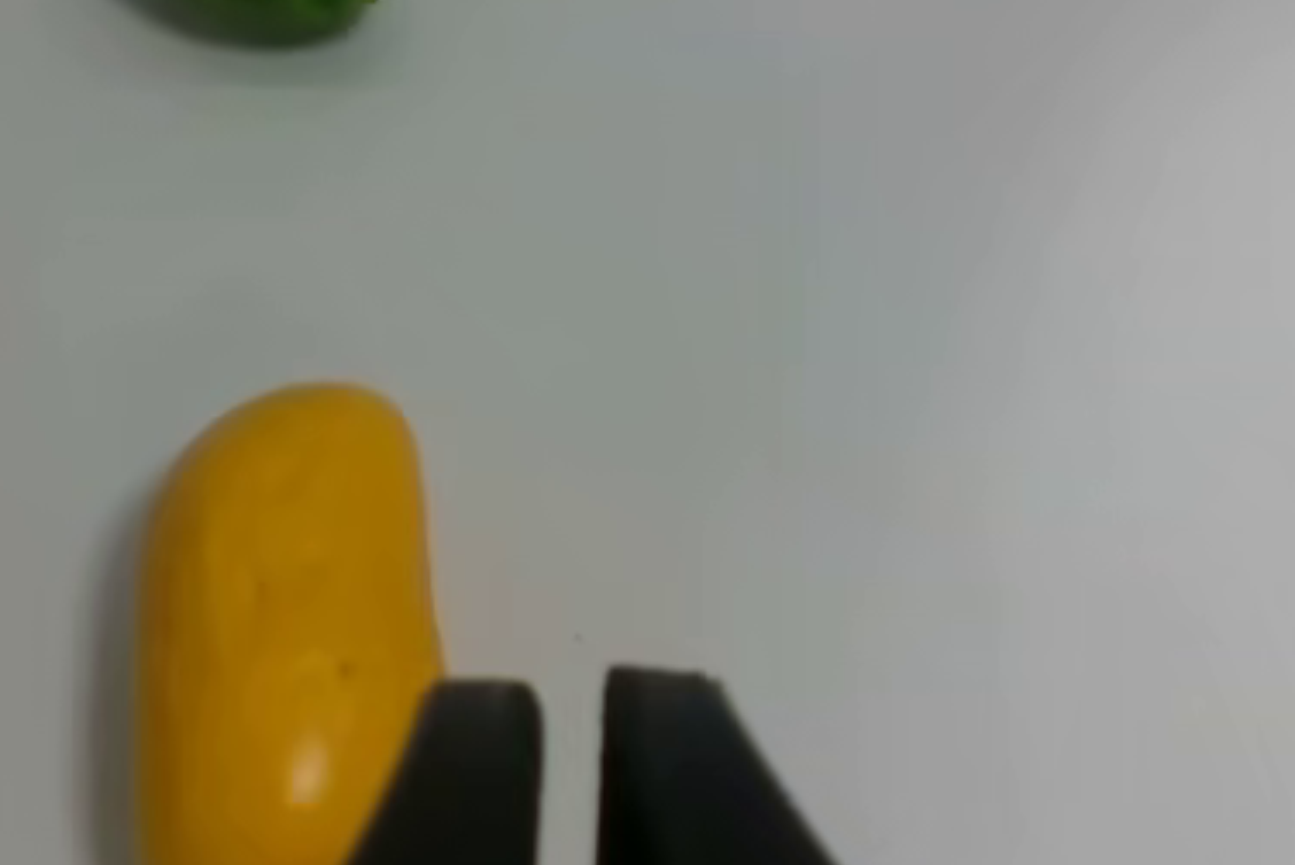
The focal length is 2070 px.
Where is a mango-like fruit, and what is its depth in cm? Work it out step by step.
Pixel: (287, 618)
Endpoints: (139, 672), (439, 672)
Span in pixels = 439 − 139 = 300 px
Real span ≈ 5.6 cm
Distance from the camera = focal length × real span ÷ span in pixels = 2070 × 5.6 ÷ 300 = 38.6 cm
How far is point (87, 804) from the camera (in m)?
0.408
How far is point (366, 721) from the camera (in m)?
0.371
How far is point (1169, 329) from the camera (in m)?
0.501
